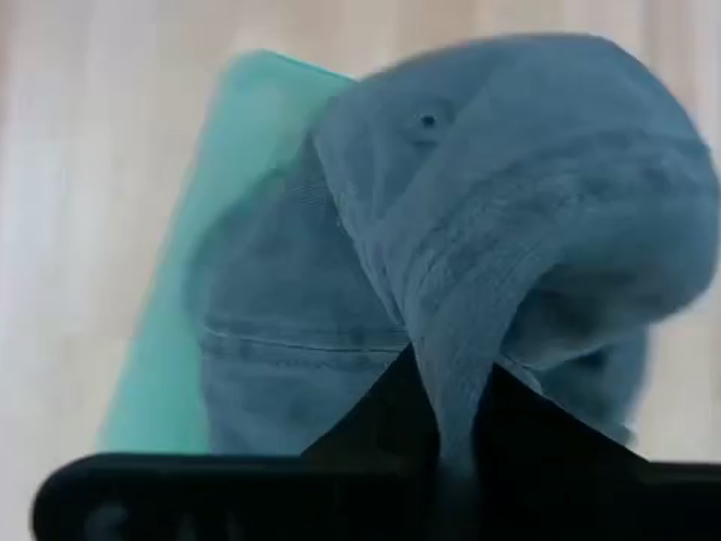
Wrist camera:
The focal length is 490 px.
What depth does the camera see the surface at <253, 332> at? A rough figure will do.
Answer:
Approx. 236 mm
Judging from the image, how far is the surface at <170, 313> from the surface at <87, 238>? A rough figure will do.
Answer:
Approx. 69 mm
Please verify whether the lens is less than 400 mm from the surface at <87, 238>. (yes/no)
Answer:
Yes
